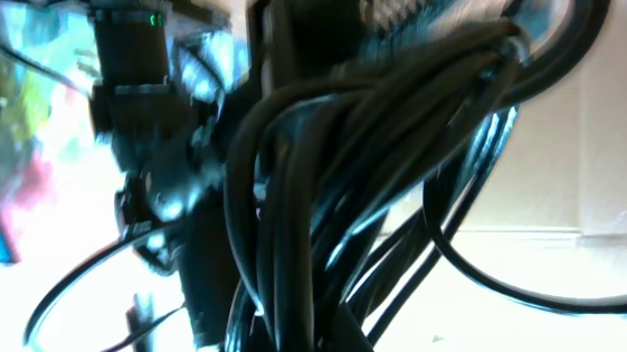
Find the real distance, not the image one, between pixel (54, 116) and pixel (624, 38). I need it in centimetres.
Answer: 141.4 centimeters
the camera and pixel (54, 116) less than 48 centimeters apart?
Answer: no
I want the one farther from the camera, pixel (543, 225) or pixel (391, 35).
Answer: pixel (543, 225)
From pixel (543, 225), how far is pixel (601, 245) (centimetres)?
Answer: 11.0 centimeters
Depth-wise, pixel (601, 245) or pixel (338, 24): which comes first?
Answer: pixel (338, 24)
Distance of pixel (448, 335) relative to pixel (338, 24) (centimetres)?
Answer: 89.2 centimeters
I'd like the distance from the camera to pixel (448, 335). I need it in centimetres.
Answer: 86.2 centimeters
